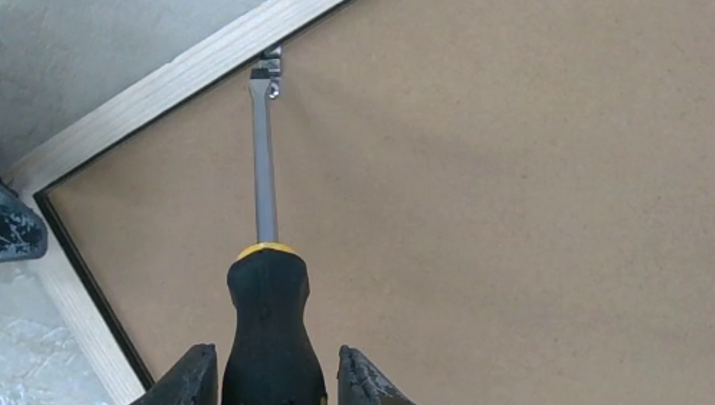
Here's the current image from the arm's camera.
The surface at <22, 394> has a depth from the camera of 259 mm.
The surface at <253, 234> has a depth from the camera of 246 mm.
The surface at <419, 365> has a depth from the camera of 246 mm.
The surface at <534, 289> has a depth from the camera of 245 mm.
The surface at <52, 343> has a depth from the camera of 259 mm.
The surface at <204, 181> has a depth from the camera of 245 mm.
